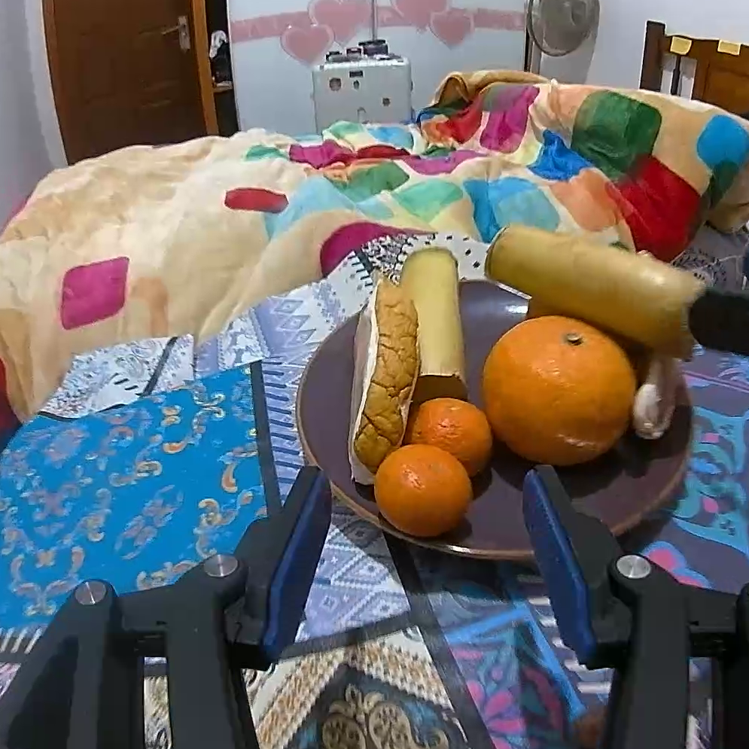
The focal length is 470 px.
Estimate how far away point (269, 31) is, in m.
1.437
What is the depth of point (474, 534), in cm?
15.9
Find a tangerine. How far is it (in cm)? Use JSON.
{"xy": [455, 426], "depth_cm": 17.9}
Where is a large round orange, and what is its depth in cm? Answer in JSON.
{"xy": [559, 385], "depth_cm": 16.7}
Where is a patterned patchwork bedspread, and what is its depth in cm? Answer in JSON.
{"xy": [136, 242], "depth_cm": 44.4}
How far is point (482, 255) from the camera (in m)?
0.403
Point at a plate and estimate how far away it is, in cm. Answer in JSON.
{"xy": [625, 484], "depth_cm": 17.7}
